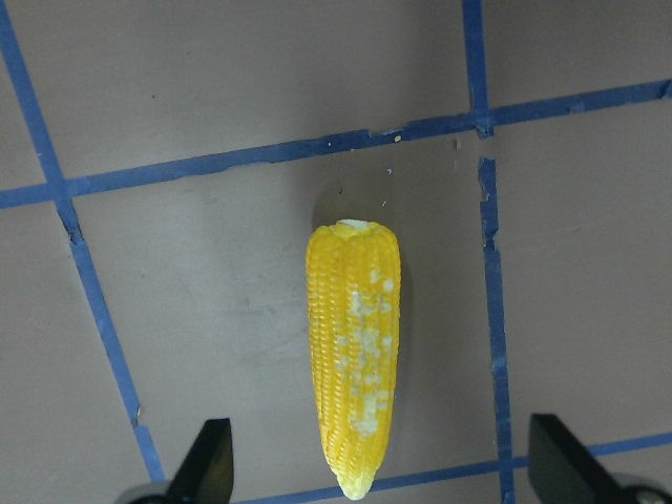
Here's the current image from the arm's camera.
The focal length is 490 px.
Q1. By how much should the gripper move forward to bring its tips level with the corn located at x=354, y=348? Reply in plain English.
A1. Along where the gripper points, the separation between its tips and the corn located at x=354, y=348 is 0.076 m.

